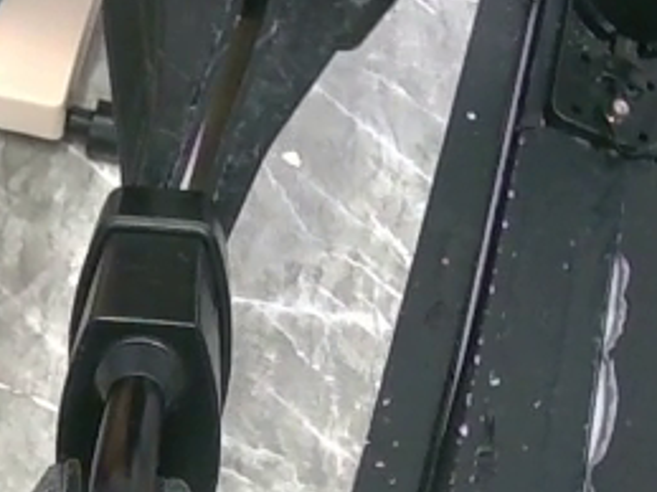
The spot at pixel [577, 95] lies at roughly 58.8 cm from the camera.
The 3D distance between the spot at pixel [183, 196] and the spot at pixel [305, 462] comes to 27.0 cm.
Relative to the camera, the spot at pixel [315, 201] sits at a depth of 50.1 cm.
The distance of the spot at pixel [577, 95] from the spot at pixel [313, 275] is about 20.2 cm.
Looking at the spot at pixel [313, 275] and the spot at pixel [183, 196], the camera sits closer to the spot at pixel [183, 196].
